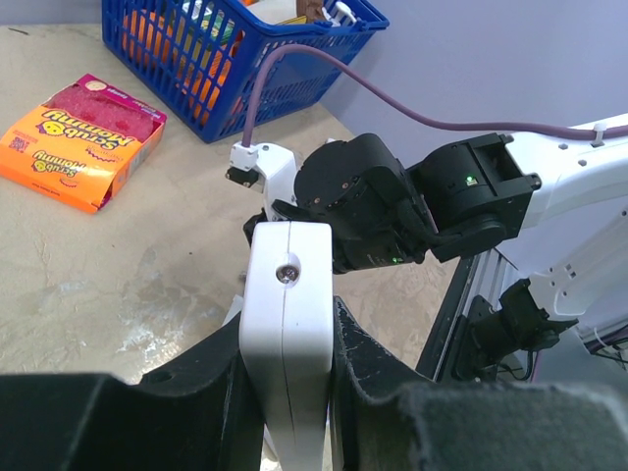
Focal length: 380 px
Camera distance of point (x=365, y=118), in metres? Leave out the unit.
0.839

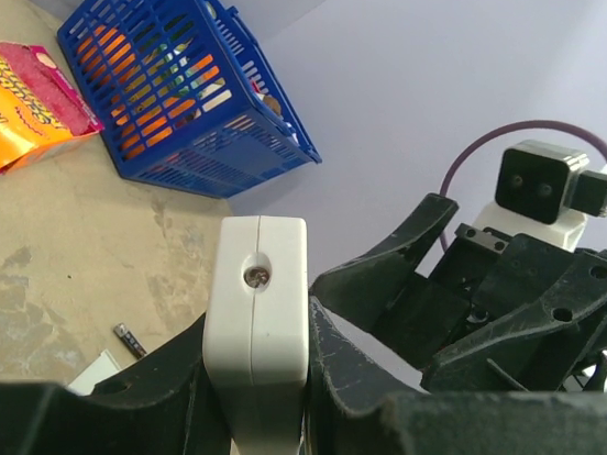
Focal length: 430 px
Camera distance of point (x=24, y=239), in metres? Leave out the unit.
0.351

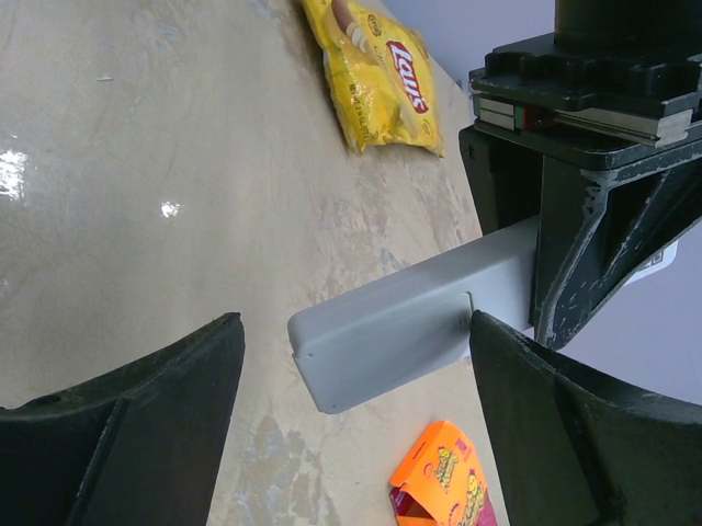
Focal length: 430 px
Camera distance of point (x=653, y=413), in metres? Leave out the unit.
0.062

